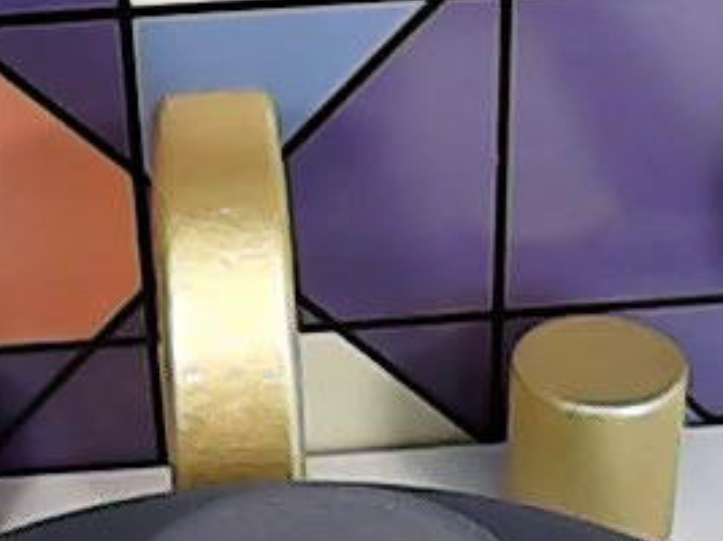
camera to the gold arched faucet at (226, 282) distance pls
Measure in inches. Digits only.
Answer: 8
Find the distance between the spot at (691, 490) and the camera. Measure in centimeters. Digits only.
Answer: 31
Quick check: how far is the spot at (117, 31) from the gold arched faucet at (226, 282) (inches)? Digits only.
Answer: 3
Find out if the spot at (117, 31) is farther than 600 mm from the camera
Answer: No.
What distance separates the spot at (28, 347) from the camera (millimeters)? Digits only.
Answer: 314
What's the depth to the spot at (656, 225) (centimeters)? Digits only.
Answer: 31
